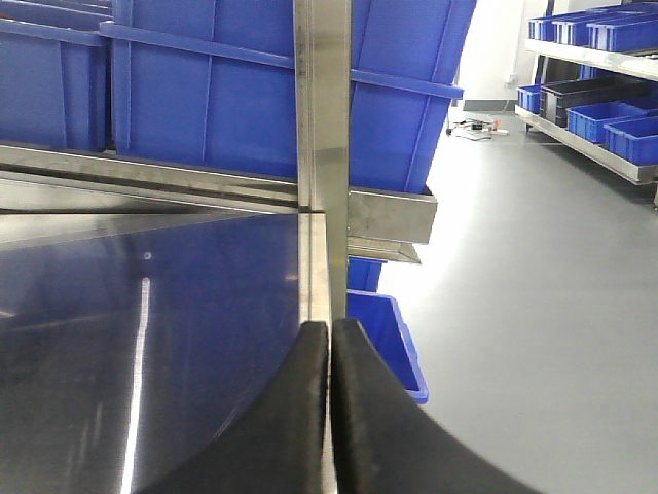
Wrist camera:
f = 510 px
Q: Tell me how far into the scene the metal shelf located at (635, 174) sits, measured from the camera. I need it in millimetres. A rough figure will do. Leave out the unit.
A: 2795
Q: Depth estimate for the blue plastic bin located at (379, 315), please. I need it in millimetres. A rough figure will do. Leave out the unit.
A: 1298
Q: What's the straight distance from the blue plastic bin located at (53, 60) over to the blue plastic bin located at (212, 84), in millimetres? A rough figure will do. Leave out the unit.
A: 198
